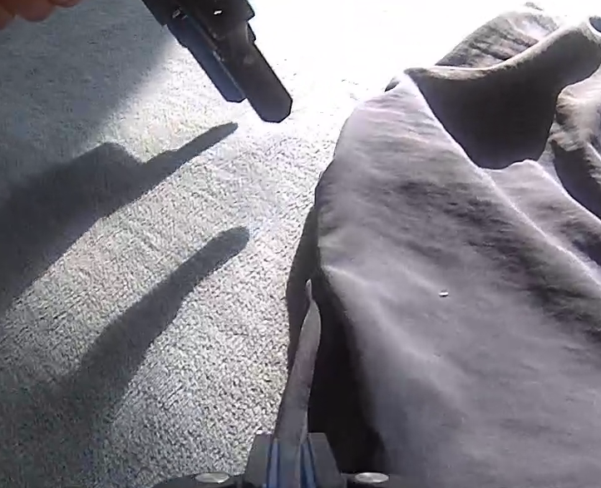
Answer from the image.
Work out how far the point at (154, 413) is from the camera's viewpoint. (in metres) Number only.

0.233

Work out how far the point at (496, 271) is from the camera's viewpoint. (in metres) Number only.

0.260

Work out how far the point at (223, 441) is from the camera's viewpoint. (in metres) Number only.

0.226

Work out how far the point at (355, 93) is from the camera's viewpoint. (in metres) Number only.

0.415

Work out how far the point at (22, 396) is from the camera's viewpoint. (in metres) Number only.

0.233

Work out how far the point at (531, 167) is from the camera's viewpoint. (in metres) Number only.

0.340

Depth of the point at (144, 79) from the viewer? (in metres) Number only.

0.432

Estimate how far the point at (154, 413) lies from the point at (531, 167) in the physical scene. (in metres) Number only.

0.245

